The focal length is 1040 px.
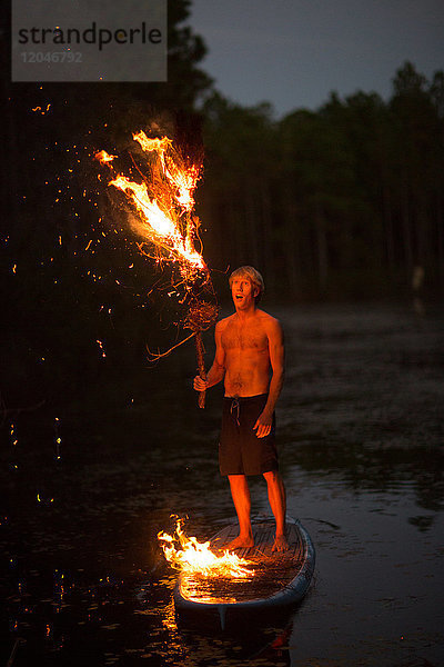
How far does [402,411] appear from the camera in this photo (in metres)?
16.5

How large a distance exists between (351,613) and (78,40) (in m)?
14.6

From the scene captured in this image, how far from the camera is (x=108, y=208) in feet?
46.9

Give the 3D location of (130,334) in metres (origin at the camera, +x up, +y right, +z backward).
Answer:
(-0.01, -1.40, -15.96)

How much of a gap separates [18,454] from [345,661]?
901 cm

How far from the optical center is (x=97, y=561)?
8234 millimetres

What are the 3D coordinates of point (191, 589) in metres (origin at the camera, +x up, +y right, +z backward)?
(-1.62, -0.19, -6.61)

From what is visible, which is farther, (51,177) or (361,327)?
(361,327)

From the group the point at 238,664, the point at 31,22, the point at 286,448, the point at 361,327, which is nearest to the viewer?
the point at 238,664

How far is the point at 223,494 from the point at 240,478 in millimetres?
3192

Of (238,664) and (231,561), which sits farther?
(231,561)

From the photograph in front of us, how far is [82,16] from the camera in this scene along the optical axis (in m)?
20.3

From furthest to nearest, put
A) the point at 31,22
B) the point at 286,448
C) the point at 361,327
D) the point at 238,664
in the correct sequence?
1. the point at 361,327
2. the point at 31,22
3. the point at 286,448
4. the point at 238,664

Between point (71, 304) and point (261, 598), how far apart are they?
9.61m

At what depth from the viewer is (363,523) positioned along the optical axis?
9273 mm

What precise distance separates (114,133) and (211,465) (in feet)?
17.7

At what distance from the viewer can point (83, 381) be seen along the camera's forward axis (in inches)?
789

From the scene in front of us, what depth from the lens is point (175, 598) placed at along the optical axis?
6.46 meters

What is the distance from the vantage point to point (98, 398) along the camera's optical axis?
20578 millimetres

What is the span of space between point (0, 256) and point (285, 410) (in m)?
5.31

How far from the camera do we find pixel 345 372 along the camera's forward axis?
2298cm

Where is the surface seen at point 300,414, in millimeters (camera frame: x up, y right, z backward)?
(-1303, 1267, -16859)

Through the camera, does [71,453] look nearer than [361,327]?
Yes
